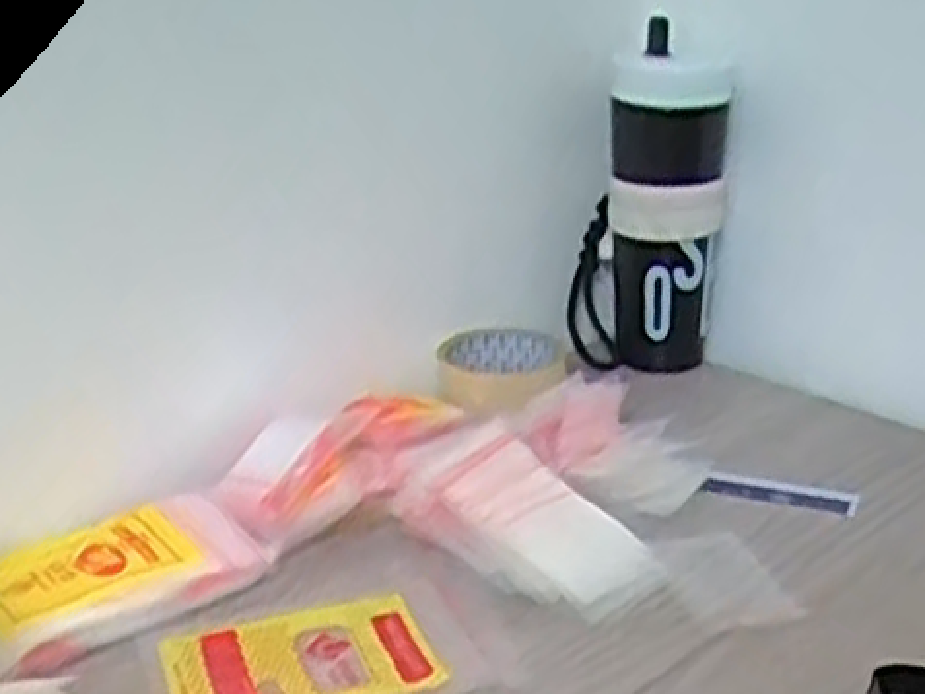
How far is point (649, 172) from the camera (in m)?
0.86
